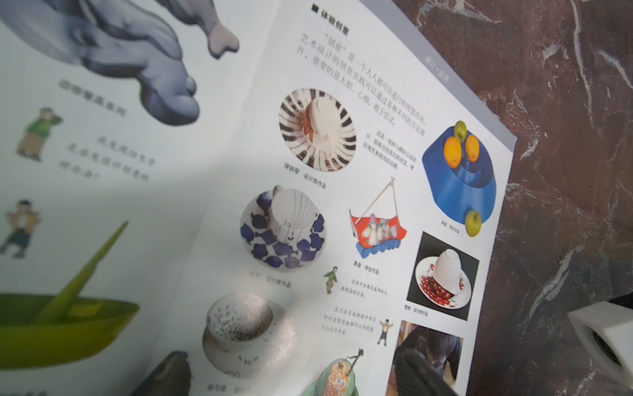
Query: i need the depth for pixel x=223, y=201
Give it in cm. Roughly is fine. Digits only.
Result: 10
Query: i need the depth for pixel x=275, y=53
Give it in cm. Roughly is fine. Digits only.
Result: 11
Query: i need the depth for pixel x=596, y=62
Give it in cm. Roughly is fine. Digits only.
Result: 31
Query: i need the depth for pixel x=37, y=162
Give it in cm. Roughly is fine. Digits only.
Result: 7
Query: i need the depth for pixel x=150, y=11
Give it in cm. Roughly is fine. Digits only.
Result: 9
